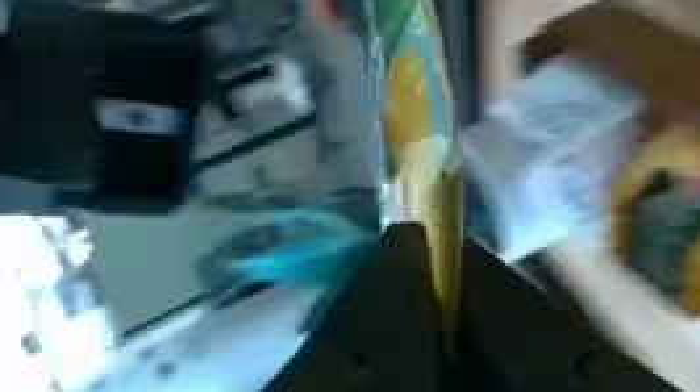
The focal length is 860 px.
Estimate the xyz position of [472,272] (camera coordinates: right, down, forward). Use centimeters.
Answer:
(1.3, 0.8, 9.3)

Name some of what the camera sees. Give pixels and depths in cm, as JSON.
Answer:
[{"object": "yellow-green sachet", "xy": [406, 88], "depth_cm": 10.8}]

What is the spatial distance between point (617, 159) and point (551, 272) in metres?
0.301

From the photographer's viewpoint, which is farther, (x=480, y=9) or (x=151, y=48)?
(x=480, y=9)

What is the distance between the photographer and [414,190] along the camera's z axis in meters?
0.103

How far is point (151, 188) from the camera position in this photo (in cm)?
27.6

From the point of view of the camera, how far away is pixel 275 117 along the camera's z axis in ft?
15.844

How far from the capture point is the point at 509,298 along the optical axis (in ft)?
0.283

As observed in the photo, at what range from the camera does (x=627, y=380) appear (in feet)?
0.229

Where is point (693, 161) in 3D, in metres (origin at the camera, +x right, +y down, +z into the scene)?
(0.153, -0.016, 0.377)

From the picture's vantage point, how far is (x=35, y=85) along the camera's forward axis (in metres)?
0.233

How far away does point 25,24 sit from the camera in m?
0.232

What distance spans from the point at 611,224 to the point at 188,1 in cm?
451.2

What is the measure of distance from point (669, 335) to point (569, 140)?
218 millimetres

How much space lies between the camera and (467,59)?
0.654m

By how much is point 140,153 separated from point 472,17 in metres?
0.401
